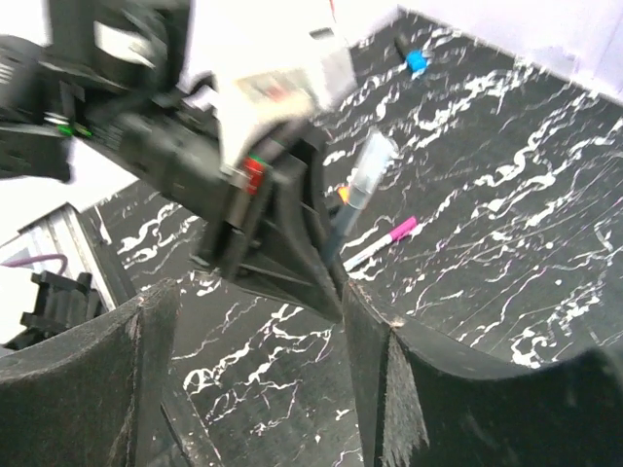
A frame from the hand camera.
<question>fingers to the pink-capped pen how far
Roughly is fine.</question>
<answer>approx. 425 mm</answer>
